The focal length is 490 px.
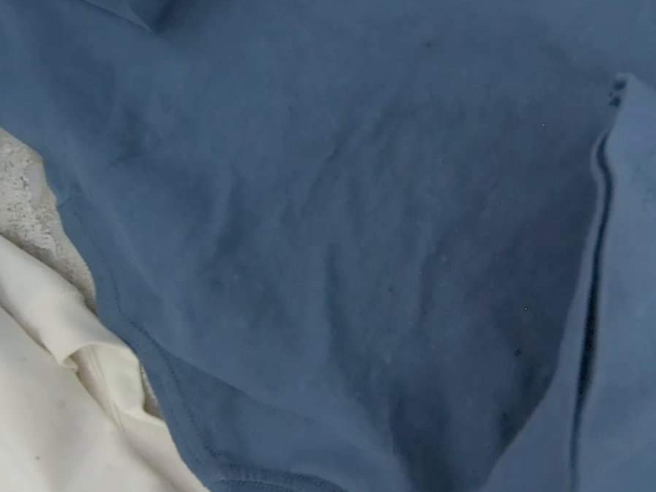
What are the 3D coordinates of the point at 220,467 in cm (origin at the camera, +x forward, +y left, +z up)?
(22.8, 4.5, -9.3)

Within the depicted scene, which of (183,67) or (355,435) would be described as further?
(183,67)

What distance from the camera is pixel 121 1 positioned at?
0.795ft

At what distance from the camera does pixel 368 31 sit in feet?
0.67

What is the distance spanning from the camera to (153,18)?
23.4 centimetres

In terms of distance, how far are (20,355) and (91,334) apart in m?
0.03

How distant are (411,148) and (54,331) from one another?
0.572 feet

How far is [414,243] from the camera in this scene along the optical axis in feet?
0.65

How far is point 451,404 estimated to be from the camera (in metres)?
0.19

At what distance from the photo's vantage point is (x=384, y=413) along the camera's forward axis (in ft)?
0.65

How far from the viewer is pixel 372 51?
202 millimetres

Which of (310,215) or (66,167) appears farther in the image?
(66,167)

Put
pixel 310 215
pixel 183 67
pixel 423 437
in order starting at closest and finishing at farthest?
pixel 423 437 < pixel 310 215 < pixel 183 67

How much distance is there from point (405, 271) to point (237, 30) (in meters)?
0.12

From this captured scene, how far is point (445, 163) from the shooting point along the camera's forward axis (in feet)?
0.63

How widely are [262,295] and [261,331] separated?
1.4 cm

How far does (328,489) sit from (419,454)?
4.9 centimetres

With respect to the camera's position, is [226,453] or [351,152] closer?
[351,152]

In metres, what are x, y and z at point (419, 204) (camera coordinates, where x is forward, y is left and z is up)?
(0.195, -0.038, 0.015)

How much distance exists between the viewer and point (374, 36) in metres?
0.20

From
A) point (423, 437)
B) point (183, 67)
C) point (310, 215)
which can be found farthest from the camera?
point (183, 67)

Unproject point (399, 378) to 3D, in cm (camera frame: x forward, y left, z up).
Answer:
(19.9, -3.0, -5.2)

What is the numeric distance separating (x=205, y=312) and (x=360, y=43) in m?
0.12
